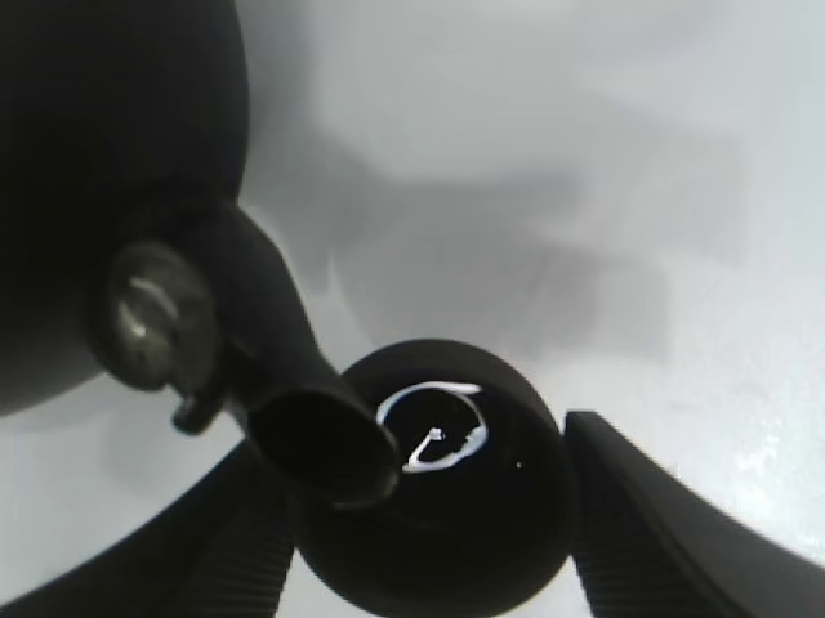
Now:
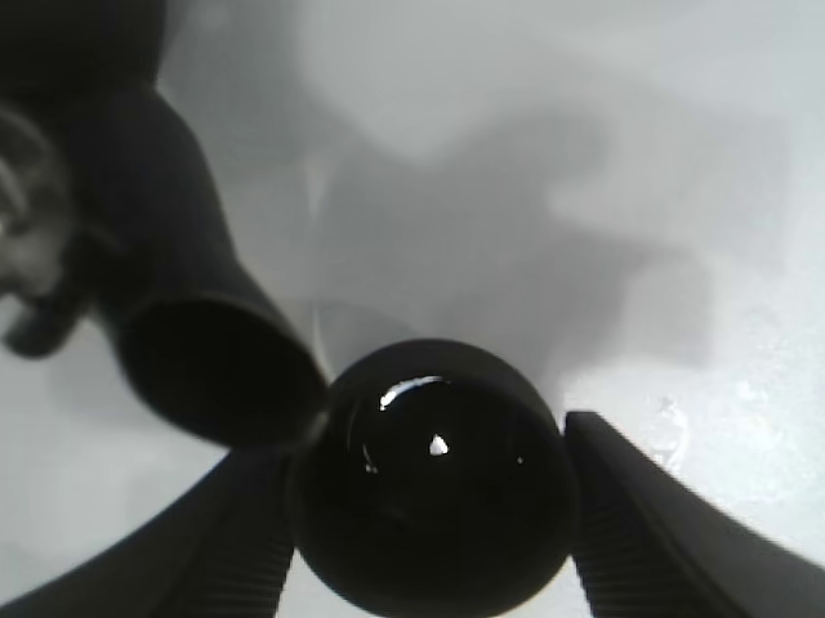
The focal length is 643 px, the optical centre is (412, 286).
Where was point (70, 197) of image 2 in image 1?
[215, 316]
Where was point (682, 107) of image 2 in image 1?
[676, 214]
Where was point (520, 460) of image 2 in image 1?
moved
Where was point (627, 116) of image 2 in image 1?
[629, 221]
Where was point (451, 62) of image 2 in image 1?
[478, 176]
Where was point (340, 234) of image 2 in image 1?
[383, 320]
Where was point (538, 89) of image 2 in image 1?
[552, 199]
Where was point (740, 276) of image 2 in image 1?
[735, 358]
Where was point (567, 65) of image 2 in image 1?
[576, 179]
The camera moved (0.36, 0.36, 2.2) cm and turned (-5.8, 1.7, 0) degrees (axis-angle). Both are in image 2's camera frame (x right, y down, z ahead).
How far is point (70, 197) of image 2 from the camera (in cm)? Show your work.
Match in image 1: (215, 316)
Lens distortion: small
Without the rotation = (215, 316) rotated by (5.8, -1.7, 0) degrees = (194, 251)
Shift in x = 194 − 70 = 124 px
Pixels from centre = 194 − 412 = -218 px
Depth = (focal length × move right − pixels from centre × move ahead) / shift = (643 × 0.36 − (-218) × 2.2) / 124 = (231.48 − (-479.6)) / 124 = 711.08 / 124 = 5.7 cm
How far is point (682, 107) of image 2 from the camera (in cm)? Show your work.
Match in image 1: (676, 214)
Lens distortion: small
Without the rotation = (676, 214) rotated by (5.8, -1.7, 0) degrees = (658, 148)
Shift in y = 148 − 107 = 41 px
Pixels from centre = 148 − 286 = -138 px
Depth = (focal length × move down − pixels from centre × move ahead) / shift = (643 × 0.36 − (-138) × 2.2) / 41 = (231.48 − (-303.6)) / 41 = 535.08 / 41 = 13.1 cm
